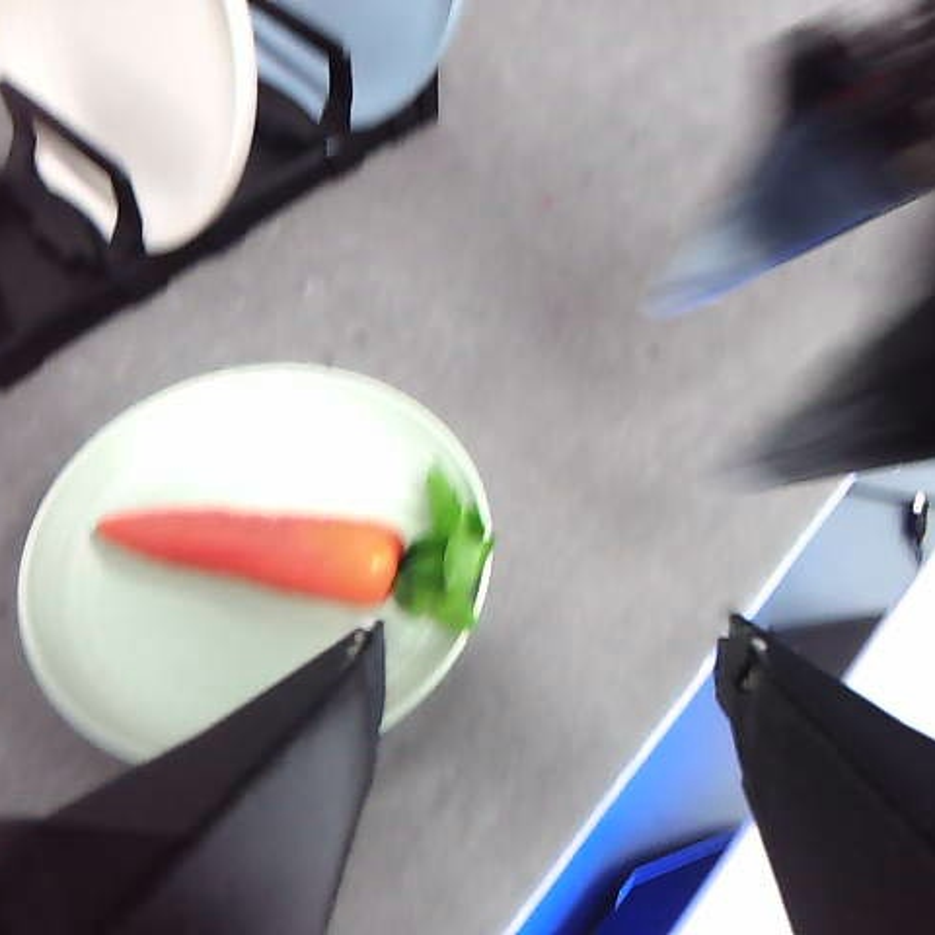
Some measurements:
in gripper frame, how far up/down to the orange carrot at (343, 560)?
Down by 99 millimeters.
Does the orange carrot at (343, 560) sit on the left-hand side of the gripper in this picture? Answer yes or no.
Yes.
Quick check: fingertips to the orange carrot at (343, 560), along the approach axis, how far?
Around 229 millimeters.
